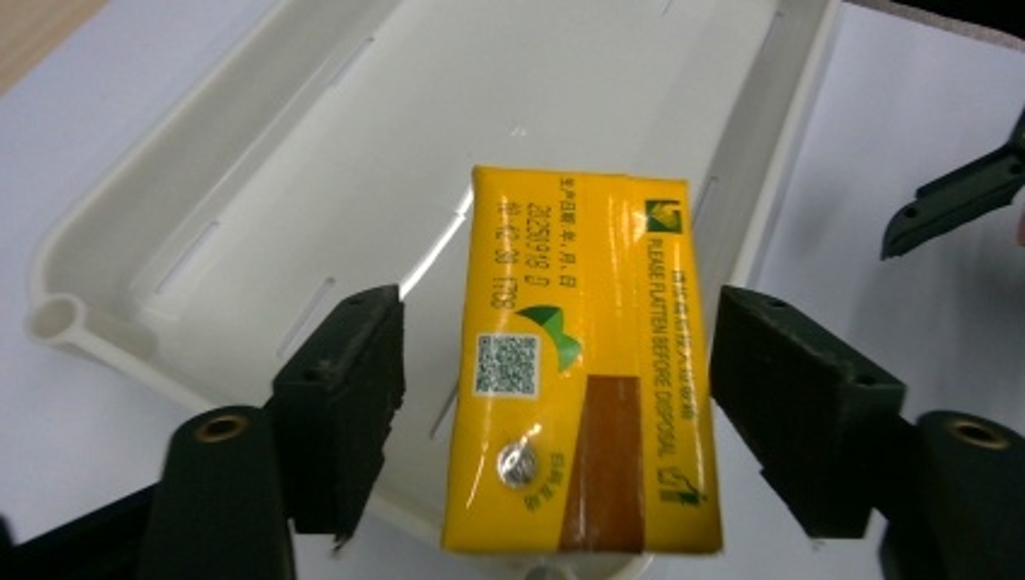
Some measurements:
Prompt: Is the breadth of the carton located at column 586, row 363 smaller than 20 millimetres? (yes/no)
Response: no

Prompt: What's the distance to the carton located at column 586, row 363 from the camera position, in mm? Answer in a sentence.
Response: The distance from the camera to the carton located at column 586, row 363 is 83 millimetres.

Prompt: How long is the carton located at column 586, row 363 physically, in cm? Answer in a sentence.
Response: At its longest, the carton located at column 586, row 363 measures roughly 6 centimetres.

